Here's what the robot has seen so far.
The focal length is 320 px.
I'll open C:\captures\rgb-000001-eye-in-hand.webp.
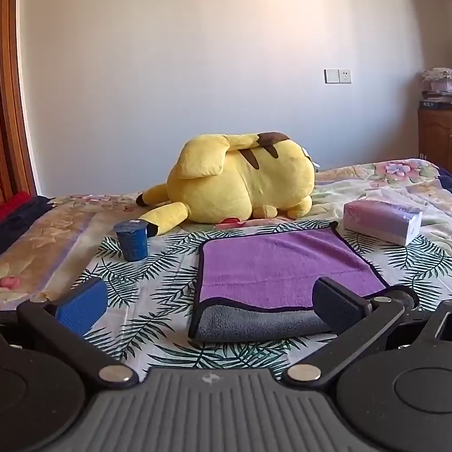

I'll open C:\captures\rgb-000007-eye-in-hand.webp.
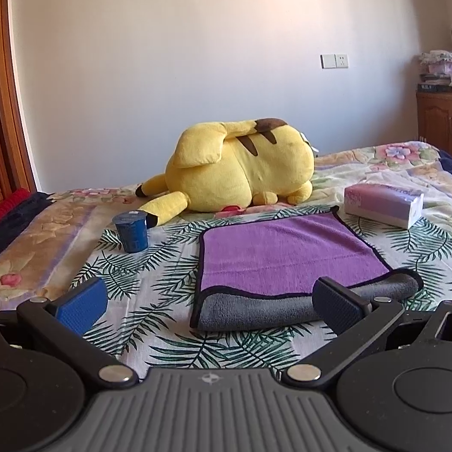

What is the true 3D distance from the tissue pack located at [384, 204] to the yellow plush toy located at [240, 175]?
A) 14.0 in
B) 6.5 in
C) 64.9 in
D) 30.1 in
A) 14.0 in
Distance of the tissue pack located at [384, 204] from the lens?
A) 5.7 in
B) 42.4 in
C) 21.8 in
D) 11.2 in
C) 21.8 in
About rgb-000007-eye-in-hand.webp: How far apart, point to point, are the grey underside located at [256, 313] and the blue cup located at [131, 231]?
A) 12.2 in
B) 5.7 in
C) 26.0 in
A) 12.2 in
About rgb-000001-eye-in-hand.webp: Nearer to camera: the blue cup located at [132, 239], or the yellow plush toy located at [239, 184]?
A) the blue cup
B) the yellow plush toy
A) the blue cup
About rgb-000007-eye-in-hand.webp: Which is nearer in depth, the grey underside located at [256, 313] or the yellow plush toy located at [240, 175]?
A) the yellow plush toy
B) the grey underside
B) the grey underside
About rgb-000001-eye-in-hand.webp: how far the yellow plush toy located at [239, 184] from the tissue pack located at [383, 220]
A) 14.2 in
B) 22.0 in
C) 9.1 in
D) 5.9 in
A) 14.2 in
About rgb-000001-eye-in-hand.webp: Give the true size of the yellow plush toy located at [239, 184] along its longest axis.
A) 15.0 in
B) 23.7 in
A) 15.0 in
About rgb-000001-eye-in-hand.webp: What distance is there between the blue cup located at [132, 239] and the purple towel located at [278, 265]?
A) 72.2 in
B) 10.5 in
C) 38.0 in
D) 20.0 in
B) 10.5 in
